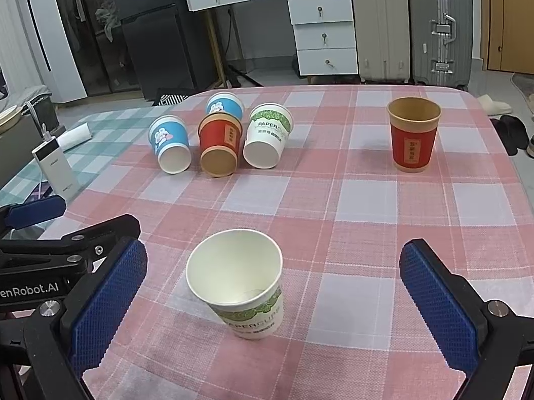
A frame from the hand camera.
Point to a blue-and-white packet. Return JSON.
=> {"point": null}
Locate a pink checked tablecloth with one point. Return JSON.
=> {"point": [359, 221]}
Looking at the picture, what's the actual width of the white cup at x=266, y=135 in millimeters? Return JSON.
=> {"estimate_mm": 63}
